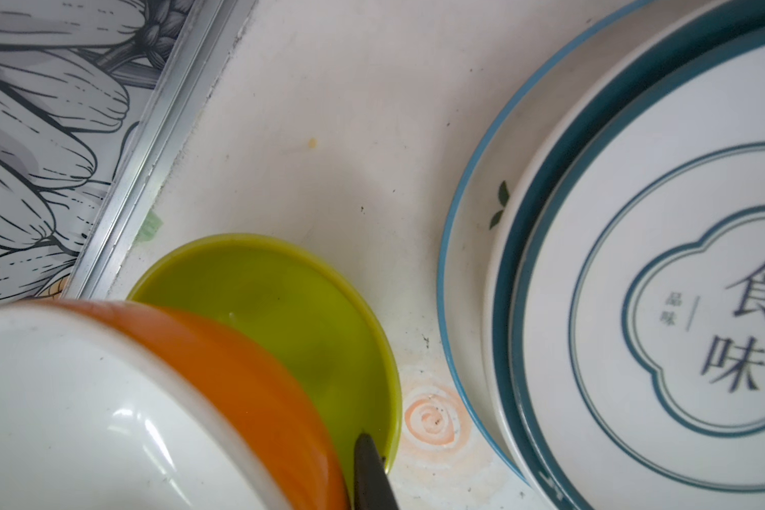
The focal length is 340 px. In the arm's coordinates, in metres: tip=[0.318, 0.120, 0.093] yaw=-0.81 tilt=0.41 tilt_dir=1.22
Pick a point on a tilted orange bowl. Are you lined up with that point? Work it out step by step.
Tilted orange bowl: at (118, 434)
Spot straight below the gripper: (367, 352)
Error right in the picture ~ -0.075 m
Error up in the picture ~ -0.005 m
Picture right, in the arm's axes = (cos(yaw), sin(yaw)) = (cos(-0.81), sin(-0.81)) = (0.689, -0.724)
Picture up, in the arm's axes = (-sin(yaw), cos(yaw)) = (0.724, 0.689)
Move = error right * picture right + error up * picture up = -0.075 * (0.689, -0.724) + (-0.005) * (0.724, 0.689) = (-0.055, 0.051) m
Goal = tip + move = (0.318, 0.120) + (-0.055, 0.051) = (0.263, 0.171) m
Length of the move = sqrt((-0.055)**2 + 0.051**2) = 0.075 m
Lined up (within 0.02 m)? 0.075 >= 0.02, so no
